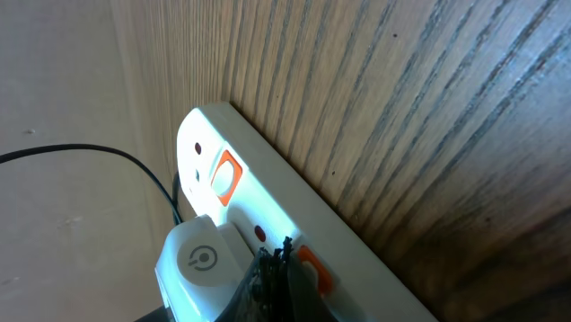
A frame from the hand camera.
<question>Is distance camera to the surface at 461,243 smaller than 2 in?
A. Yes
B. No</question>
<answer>B</answer>
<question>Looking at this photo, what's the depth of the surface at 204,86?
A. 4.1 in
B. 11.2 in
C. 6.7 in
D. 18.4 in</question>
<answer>C</answer>
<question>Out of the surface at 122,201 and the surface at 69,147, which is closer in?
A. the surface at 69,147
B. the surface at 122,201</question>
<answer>A</answer>
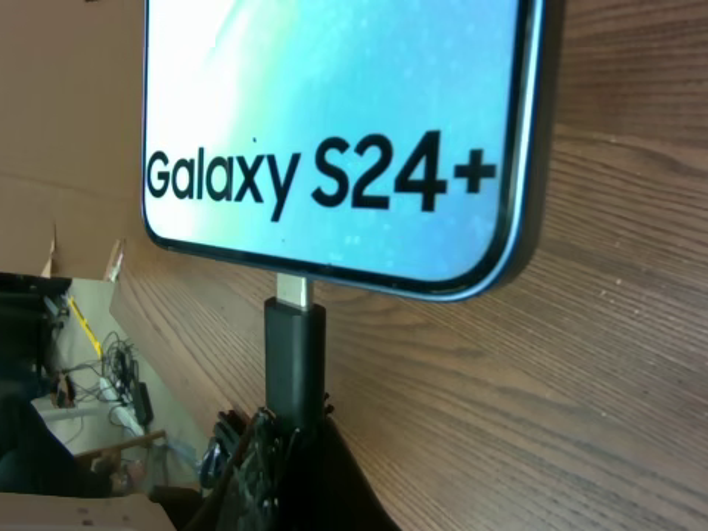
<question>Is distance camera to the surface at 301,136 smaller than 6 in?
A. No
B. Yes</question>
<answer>B</answer>
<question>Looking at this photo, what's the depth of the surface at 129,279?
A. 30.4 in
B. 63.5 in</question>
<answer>A</answer>
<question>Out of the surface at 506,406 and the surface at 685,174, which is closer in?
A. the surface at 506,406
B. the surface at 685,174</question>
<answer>B</answer>
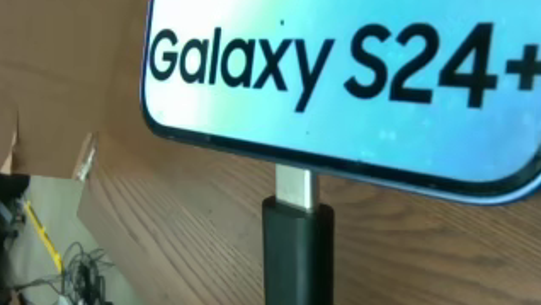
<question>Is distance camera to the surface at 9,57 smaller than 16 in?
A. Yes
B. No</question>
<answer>B</answer>
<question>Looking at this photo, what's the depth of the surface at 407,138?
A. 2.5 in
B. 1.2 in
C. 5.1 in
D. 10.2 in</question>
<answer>A</answer>
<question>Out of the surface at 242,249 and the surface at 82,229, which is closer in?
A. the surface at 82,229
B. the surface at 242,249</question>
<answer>B</answer>
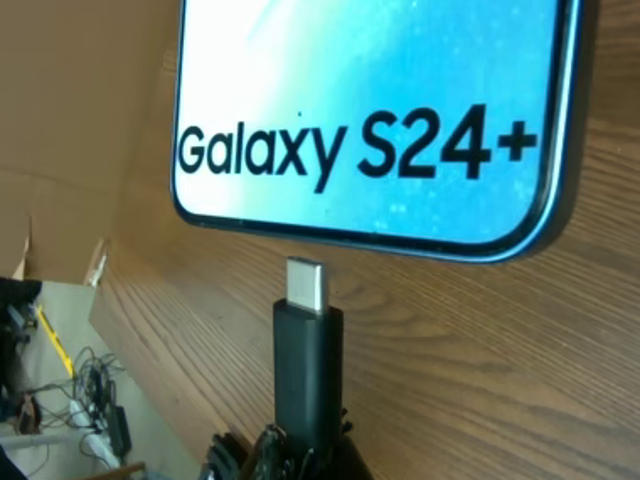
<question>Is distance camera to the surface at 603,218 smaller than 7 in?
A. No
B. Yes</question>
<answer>A</answer>
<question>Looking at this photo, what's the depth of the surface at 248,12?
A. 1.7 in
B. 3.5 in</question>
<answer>B</answer>
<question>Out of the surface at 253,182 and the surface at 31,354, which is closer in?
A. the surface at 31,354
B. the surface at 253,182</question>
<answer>B</answer>
